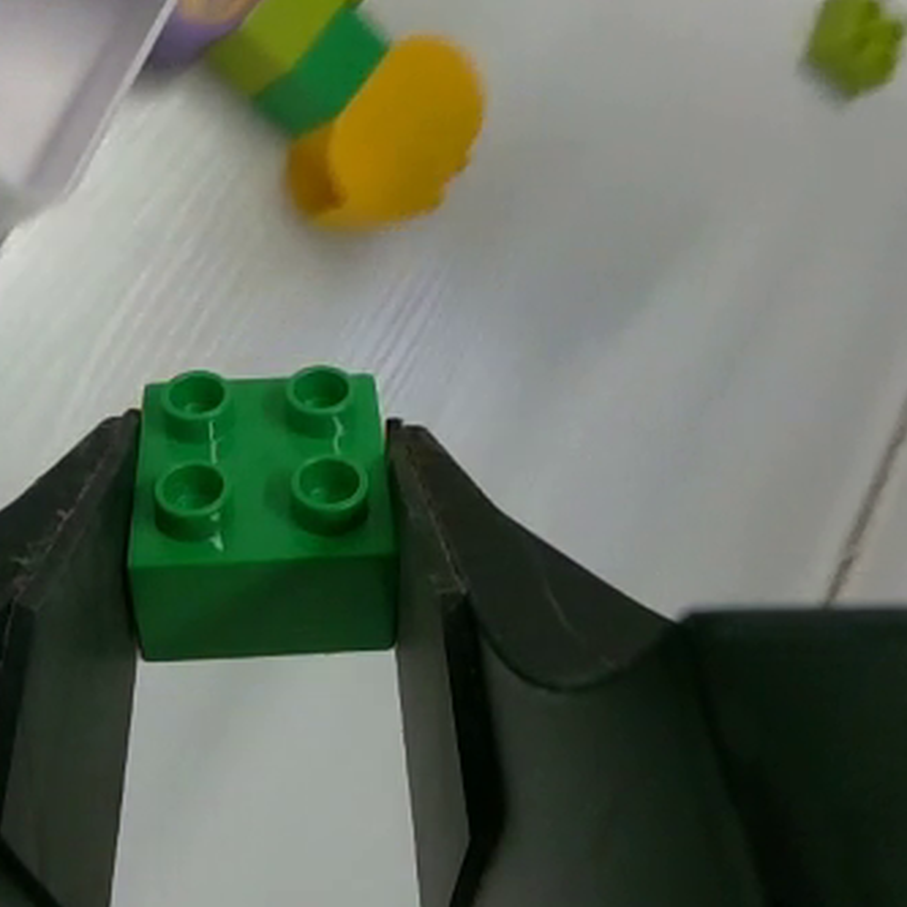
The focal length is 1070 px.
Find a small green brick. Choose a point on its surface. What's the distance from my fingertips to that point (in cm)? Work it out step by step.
Where the fingertips would meet: at (269, 447), depth ≈ 14.9 cm
Small green brick: at (856, 42), depth ≈ 43.4 cm
Ahead = object depth − fingertip depth = 43.4 − 14.9 = 28.5 cm
Right of the fingertips ≈ 22.7 cm
Down from the fingertips ≈ -13.0 cm
Distance = √(ahead² + right² + down²) = √(28.5² + 22.7² + (-13.0)²) = 38.7 cm
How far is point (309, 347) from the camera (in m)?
0.329
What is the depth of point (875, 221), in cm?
45.0
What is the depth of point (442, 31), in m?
0.360
